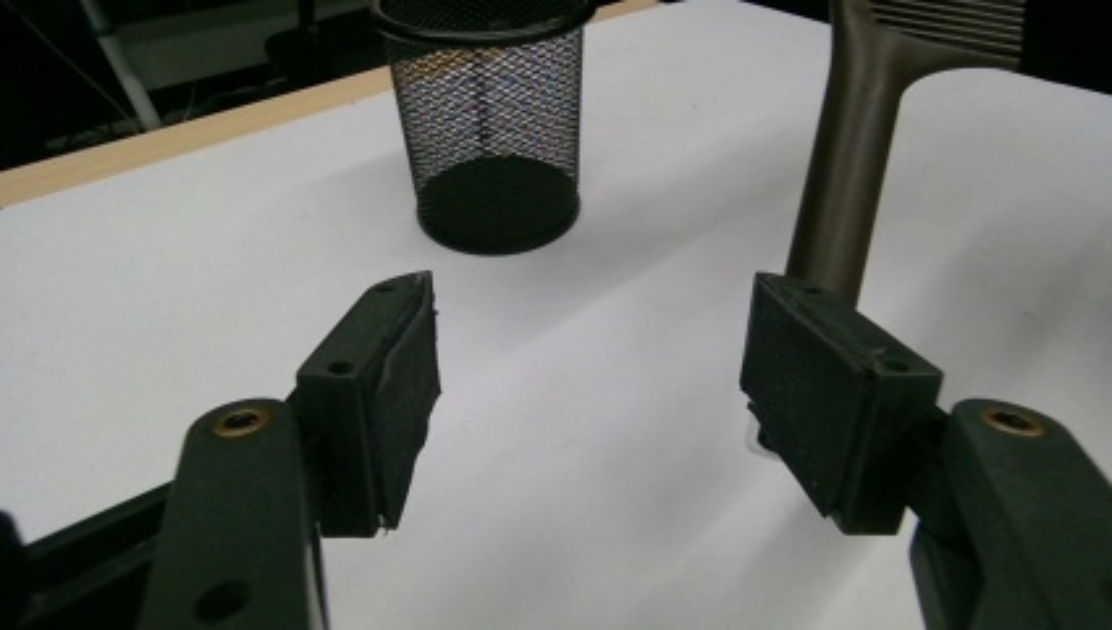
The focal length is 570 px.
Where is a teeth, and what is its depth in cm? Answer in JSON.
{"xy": [974, 24], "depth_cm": 14.7}
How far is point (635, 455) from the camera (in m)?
0.190
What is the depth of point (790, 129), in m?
0.358
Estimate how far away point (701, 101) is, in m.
0.388
